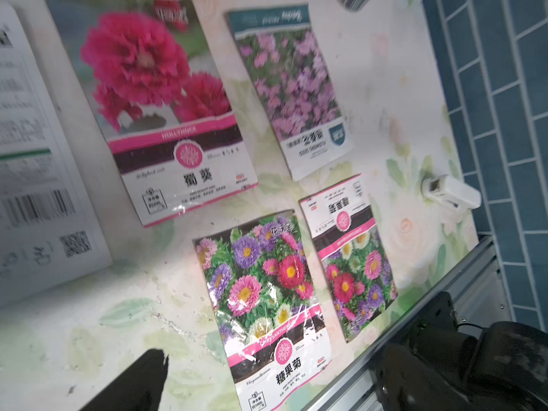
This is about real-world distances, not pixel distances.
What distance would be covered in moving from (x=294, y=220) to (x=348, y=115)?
16.0 cm

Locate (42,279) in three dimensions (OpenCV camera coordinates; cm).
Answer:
(-15.8, 4.7, 15.4)

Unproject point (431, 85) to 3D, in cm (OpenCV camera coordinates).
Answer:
(28.1, -19.8, 42.5)

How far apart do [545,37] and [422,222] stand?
31.7 centimetres

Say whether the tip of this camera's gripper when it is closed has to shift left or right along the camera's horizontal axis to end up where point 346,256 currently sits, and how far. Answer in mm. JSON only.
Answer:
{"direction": "right", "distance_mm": 91}

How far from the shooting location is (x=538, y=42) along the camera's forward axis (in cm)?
37.5

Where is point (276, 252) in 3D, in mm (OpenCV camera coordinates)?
(3, 48, 240)

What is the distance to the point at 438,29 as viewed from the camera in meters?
0.470

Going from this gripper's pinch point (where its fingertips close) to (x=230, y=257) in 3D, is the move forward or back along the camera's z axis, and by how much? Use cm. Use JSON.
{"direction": "forward", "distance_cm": 12.6}

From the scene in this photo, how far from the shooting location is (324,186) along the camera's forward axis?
281 millimetres

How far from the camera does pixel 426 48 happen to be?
42.8cm

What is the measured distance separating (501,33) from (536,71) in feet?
0.265

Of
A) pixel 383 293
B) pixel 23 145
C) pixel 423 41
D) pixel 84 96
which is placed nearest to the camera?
pixel 23 145

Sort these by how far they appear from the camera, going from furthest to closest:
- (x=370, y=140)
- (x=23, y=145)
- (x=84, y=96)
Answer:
(x=370, y=140) > (x=84, y=96) > (x=23, y=145)

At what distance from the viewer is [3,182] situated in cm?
15.1

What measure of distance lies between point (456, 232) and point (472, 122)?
0.690 feet

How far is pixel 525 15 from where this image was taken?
379 mm

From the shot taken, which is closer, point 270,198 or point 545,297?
point 270,198

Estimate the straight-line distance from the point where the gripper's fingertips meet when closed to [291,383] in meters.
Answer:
0.186

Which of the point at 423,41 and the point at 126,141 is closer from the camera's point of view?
the point at 126,141

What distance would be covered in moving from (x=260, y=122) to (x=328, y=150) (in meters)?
0.092

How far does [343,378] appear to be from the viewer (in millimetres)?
263

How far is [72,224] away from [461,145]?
25.09 inches

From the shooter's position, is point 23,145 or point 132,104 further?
point 132,104

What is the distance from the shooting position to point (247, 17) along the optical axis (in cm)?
25.2

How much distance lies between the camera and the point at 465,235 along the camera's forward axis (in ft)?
1.438

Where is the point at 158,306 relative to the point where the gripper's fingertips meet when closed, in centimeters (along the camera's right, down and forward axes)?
(-9.5, 2.1, 9.3)
